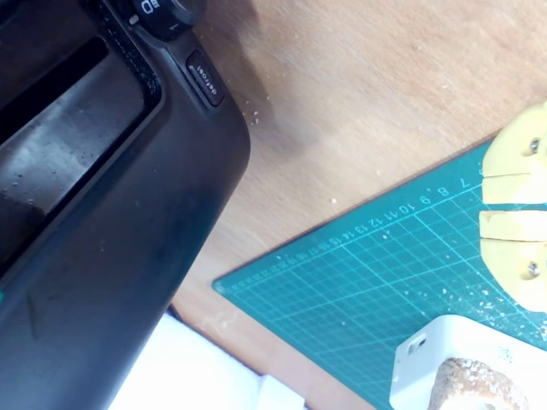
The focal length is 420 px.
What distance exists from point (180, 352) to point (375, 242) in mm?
349

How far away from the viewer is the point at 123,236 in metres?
0.175

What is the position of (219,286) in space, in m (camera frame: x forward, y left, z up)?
(0.509, 0.066, -0.100)

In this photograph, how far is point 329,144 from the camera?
1.013 feet

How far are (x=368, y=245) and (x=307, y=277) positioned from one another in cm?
8.9

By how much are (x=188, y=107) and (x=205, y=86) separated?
18 millimetres

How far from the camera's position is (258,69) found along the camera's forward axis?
0.285m

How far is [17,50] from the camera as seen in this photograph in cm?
15.0

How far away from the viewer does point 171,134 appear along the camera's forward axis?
0.681ft

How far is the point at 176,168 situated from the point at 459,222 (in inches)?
8.45

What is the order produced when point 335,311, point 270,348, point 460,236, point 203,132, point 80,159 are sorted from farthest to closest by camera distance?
1. point 270,348
2. point 335,311
3. point 460,236
4. point 203,132
5. point 80,159

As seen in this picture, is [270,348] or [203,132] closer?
[203,132]

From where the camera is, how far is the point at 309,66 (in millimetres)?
271

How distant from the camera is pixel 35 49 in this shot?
0.156 metres

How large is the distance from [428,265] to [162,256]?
244mm

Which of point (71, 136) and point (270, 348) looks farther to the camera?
point (270, 348)

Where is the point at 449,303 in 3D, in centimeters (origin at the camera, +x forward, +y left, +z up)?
(38.4, -15.5, -8.7)

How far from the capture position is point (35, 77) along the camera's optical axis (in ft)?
0.507

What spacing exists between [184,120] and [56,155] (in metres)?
0.076

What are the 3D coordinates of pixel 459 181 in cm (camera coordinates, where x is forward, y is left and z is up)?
(29.2, -12.4, 1.5)

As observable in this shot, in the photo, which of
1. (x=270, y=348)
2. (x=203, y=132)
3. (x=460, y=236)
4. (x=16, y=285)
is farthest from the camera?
(x=270, y=348)

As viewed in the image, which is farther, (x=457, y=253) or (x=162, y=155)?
(x=457, y=253)

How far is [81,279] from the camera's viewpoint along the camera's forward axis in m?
0.156
